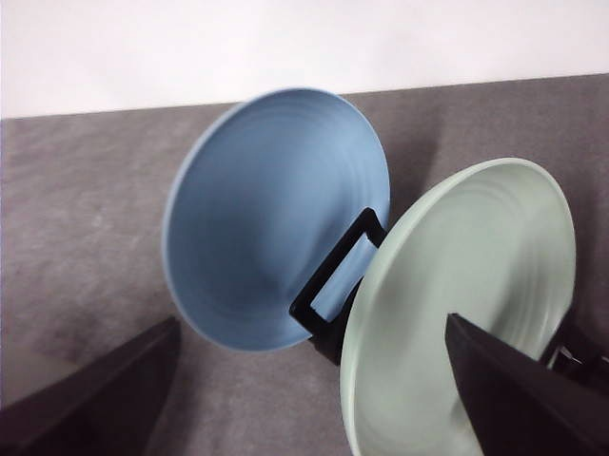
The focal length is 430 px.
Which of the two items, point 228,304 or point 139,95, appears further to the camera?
point 139,95

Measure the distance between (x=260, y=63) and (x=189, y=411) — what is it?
405 mm

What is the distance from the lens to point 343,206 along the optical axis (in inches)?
14.77

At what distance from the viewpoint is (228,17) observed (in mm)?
497

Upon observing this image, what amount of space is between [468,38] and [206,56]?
0.32 meters

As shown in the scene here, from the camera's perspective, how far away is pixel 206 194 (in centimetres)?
28.4

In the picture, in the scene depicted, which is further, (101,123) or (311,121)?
(101,123)

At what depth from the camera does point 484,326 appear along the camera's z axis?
0.29 metres

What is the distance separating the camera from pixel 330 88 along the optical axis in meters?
0.55

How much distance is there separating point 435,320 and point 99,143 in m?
0.60

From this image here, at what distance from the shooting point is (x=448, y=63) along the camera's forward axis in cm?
47.4

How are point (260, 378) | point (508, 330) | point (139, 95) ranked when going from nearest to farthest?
point (508, 330)
point (260, 378)
point (139, 95)

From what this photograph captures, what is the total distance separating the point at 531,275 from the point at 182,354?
1.048ft

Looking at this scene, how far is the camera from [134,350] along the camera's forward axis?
0.334 feet

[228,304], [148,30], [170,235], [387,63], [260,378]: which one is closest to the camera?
[170,235]

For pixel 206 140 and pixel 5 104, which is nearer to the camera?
pixel 206 140

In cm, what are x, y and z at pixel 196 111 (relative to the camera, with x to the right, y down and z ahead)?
(-16.9, -16.8, 62.7)

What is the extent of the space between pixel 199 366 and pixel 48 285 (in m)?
0.26

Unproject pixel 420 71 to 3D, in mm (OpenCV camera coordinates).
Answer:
(122, -177, 492)

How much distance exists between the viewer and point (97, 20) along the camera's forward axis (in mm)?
552

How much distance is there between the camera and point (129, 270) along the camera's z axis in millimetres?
505

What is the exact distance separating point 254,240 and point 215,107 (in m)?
0.35

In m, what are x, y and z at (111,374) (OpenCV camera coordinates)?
(-0.042, 0.031, 0.089)
